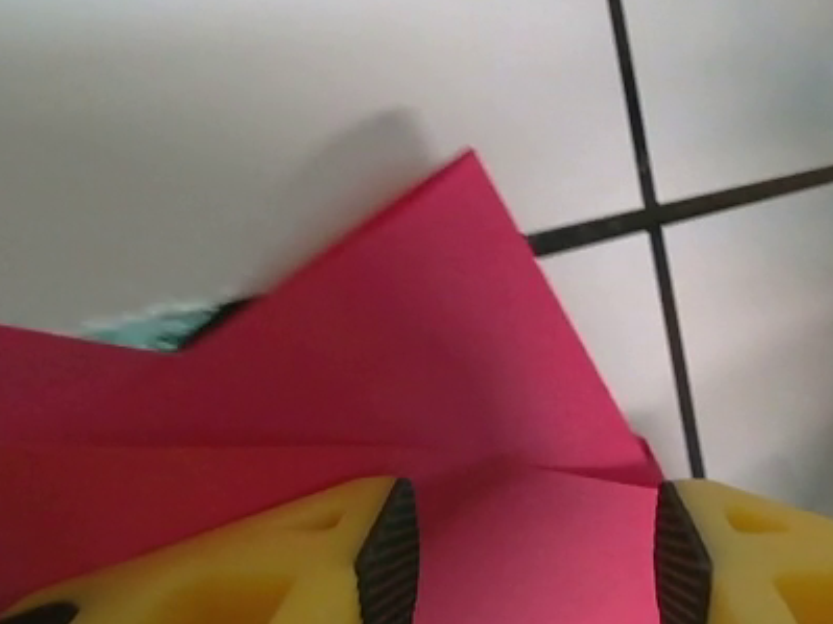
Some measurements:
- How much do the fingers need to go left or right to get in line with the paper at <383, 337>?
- Should be 1.9 cm to the left.
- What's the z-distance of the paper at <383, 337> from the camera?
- About 10.3 cm.
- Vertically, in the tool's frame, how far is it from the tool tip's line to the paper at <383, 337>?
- Nudge it 1.3 cm up.
